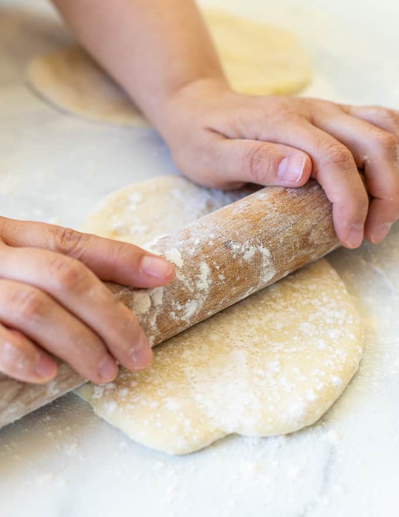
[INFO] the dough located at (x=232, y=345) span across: 16.5 centimetres.
